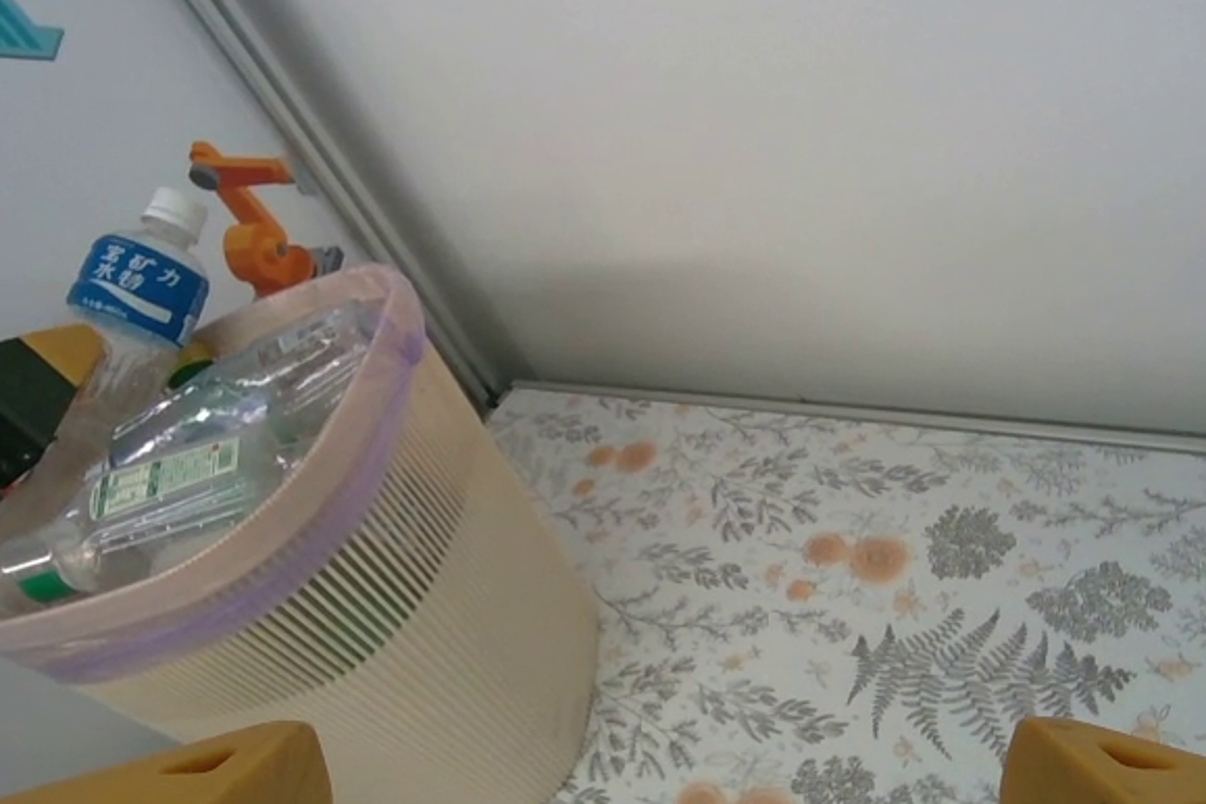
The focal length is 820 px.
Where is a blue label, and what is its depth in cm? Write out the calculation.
Position in the image: (138, 286)
Edge pixels: (127, 322), (157, 251)
Size in the image = √((157 - 127)² + (322 - 251)²) = 77 px
Actual size ≈ 4.1 cm
Depth = focal length · actual size / size in the image = 820 · 4.1 / 77 = 43.7 cm
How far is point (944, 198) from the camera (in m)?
0.549
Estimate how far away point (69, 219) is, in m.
0.645
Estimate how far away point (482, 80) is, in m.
0.687
